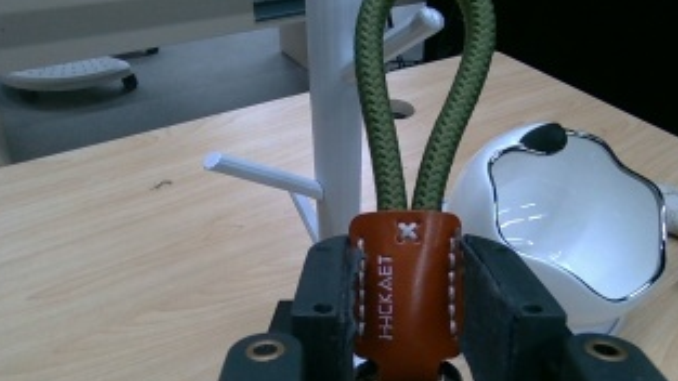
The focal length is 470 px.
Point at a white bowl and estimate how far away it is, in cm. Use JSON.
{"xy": [549, 198], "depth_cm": 34.0}
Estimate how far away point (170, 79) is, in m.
1.924
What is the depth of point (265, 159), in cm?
45.9
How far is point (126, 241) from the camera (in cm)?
36.6
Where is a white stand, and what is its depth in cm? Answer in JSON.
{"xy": [341, 182], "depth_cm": 20.0}
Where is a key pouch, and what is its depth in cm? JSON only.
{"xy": [408, 308], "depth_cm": 9.4}
